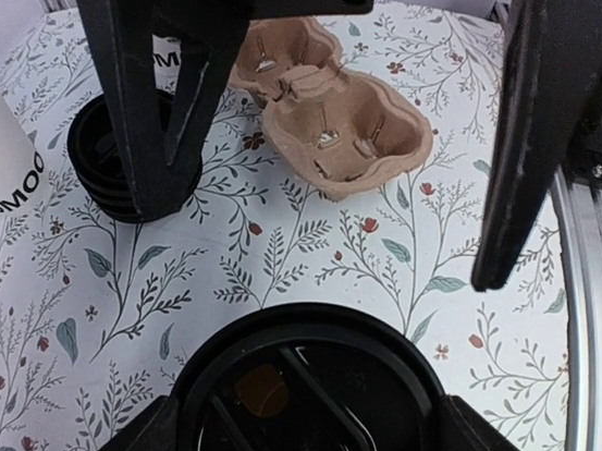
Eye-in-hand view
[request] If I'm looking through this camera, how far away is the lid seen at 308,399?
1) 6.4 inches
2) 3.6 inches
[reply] 2)
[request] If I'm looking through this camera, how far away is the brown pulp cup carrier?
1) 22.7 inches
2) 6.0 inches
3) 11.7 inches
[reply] 3)
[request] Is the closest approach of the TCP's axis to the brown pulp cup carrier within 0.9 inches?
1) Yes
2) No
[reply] 2)
